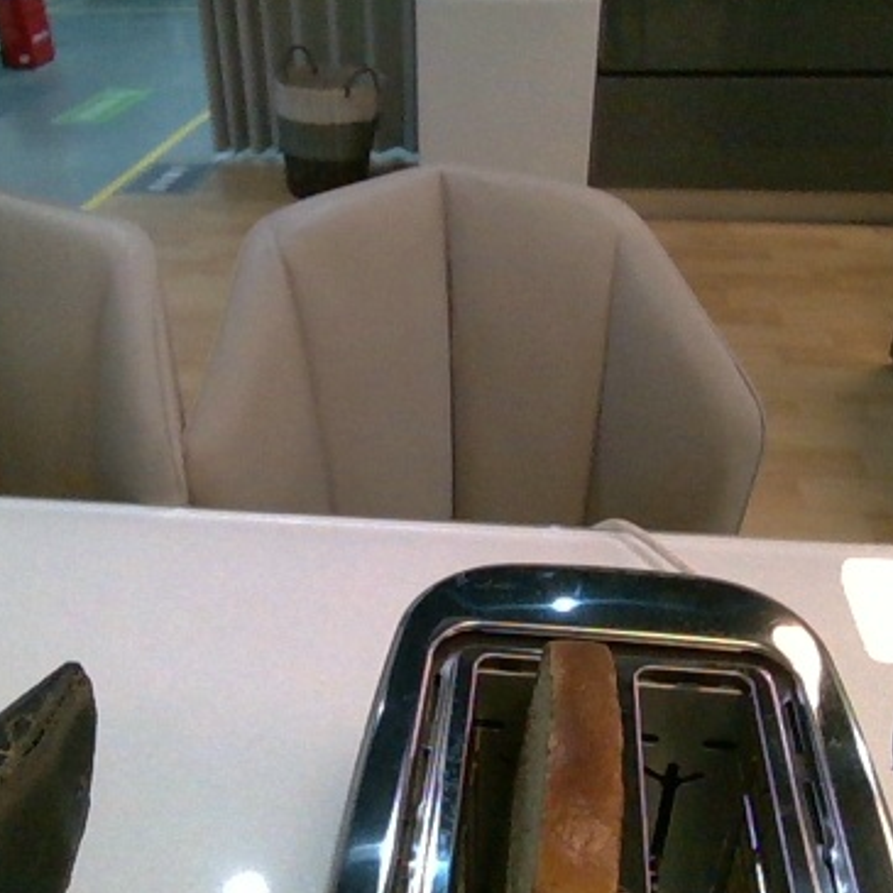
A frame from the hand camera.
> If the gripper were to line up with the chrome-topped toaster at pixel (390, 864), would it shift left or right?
Left
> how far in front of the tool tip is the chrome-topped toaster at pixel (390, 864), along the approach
101 mm
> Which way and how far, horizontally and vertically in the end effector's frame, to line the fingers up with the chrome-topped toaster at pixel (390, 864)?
Left by 15 mm and down by 151 mm
